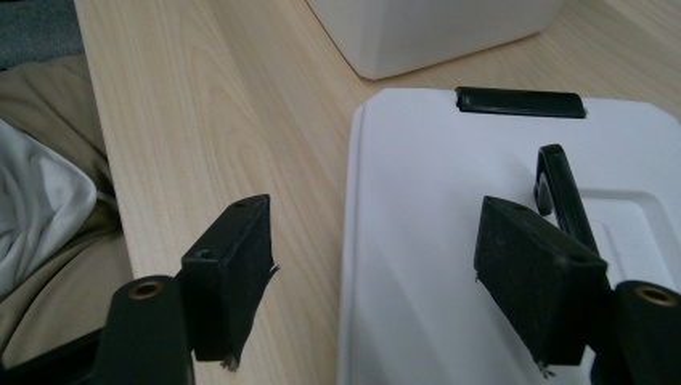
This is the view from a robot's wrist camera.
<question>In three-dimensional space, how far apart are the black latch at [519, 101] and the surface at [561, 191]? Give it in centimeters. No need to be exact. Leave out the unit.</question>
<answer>7</answer>
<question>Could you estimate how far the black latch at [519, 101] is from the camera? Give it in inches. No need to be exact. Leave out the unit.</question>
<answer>7</answer>
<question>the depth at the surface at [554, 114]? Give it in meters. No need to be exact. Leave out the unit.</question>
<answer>0.18</answer>
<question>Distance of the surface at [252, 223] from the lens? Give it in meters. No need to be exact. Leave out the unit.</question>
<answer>0.09</answer>
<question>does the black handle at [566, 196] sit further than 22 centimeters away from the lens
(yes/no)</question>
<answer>No.</answer>
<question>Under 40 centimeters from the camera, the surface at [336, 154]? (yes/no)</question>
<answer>Yes.</answer>
